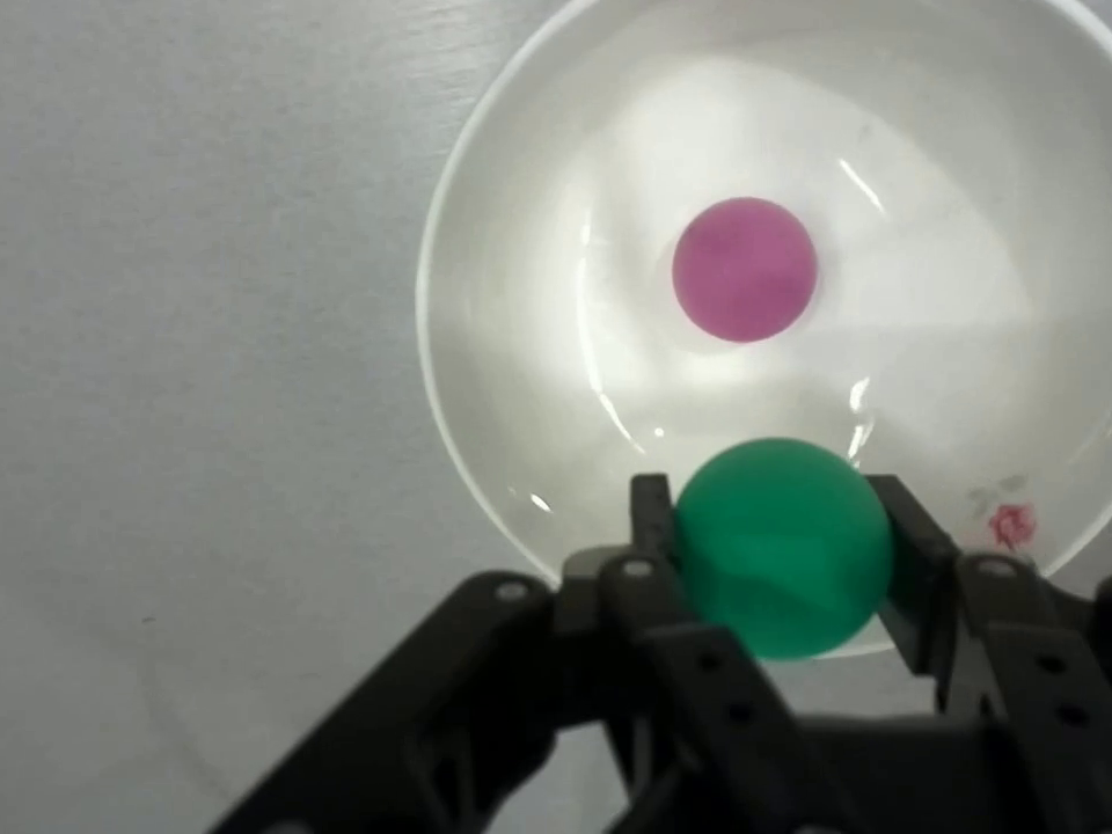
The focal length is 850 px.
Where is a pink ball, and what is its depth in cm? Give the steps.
Pixel: (744, 268)
Edge pixels: (678, 302), (809, 237)
Size in pixels = √((809 - 678)² + (302 - 237)²) = 146 px
Physical size ≈ 3.9 cm
Distance = focal length × physical size / size in pixels = 850 × 3.9 / 146 = 22.7 cm
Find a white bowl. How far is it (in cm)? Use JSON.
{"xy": [936, 255], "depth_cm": 24.0}
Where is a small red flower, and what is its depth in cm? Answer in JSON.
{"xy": [1010, 525], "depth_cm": 22.1}
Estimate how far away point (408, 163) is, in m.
0.270
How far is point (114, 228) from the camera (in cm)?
29.3
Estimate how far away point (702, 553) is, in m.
0.146
